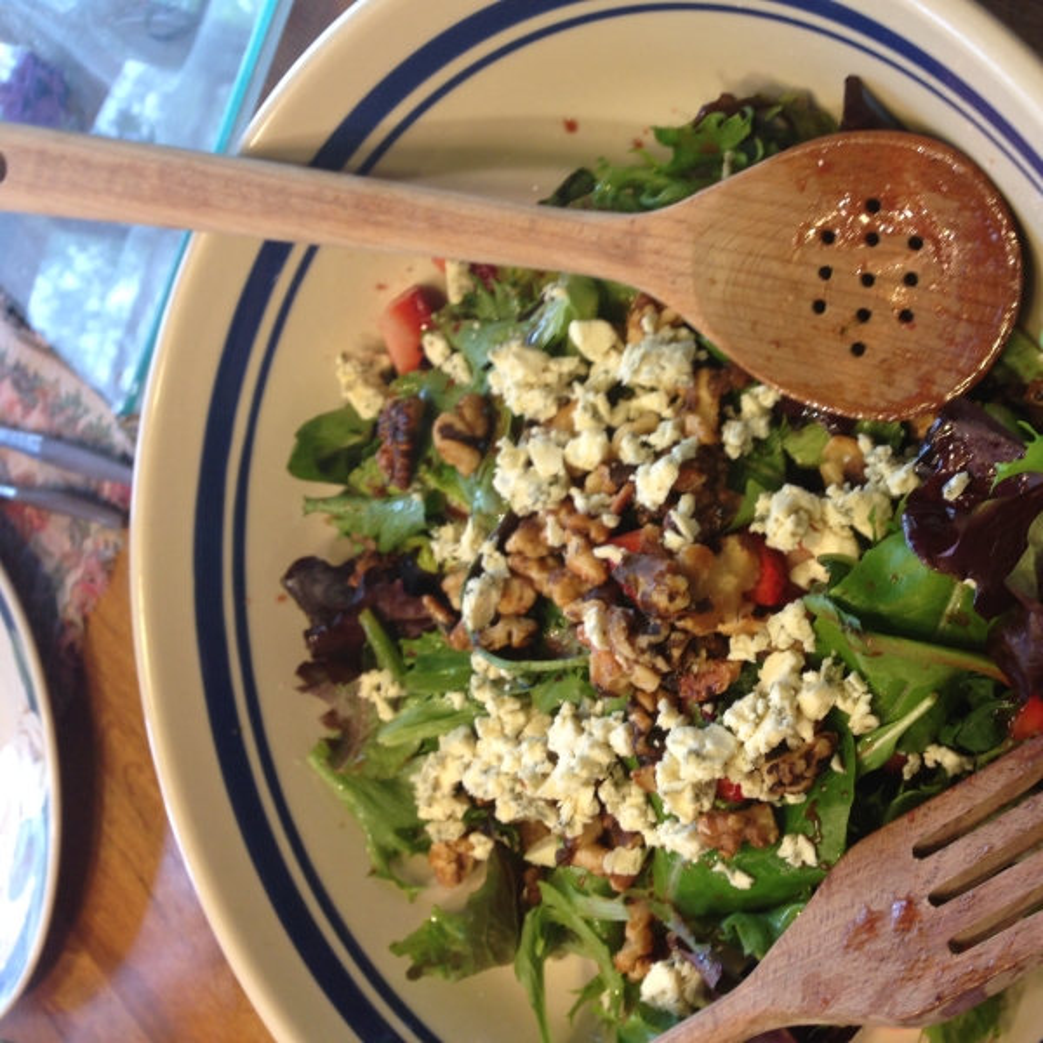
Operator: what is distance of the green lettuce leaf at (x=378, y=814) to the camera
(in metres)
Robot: The camera is separated from the green lettuce leaf at (x=378, y=814) by 0.365 metres.
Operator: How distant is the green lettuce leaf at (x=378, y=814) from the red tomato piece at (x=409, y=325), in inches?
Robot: As the crow flies, the red tomato piece at (x=409, y=325) to the green lettuce leaf at (x=378, y=814) is 4.8 inches.
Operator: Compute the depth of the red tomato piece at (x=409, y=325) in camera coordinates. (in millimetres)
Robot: Measured from the camera, the red tomato piece at (x=409, y=325) is 364 millimetres away.
